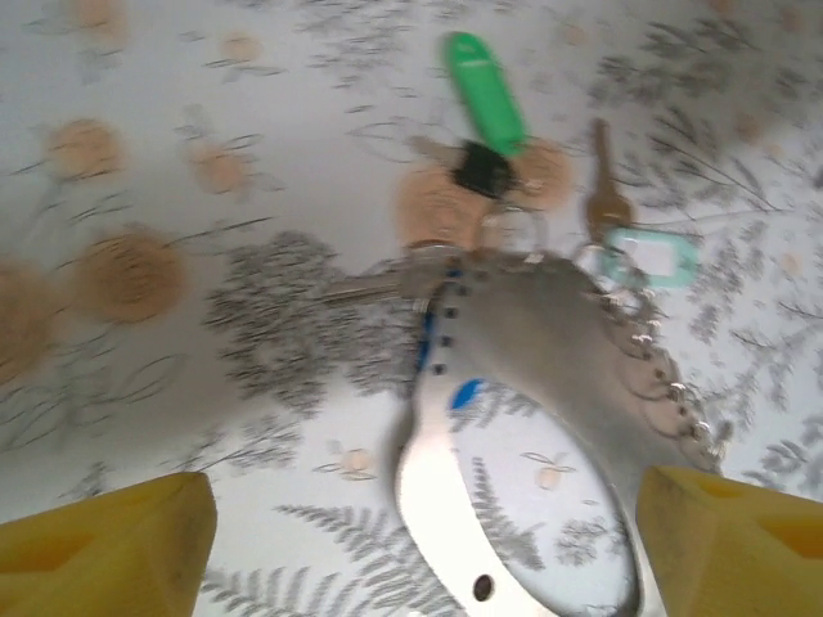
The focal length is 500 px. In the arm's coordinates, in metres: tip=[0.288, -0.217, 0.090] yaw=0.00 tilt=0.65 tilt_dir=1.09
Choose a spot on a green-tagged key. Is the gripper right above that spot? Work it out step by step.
Green-tagged key: pixel (472, 64)
Where the gripper would land: (348, 440)
Error right in the image ≈ 0.044 m
Error up in the image ≈ 0.134 m
Image right, in the arm's axes = (cos(yaw), sin(yaw)) = (cos(0.00), sin(0.00)) = (1.000, 0.000)
Image up, in the arm's axes = (-sin(yaw), cos(yaw)) = (0.000, 1.000)
Move = error right * image right + error up * image up = 0.044 * (1.000, 0.000) + 0.134 * (0.000, 1.000) = (0.044, 0.134) m
New position = tip + move = (0.288, -0.217) + (0.044, 0.134) = (0.332, -0.083) m
Length of the move = sqrt(0.044^2 + 0.134^2) = 0.141 m
Lined up (within 0.02 m)? 0.141 >= 0.02, so no
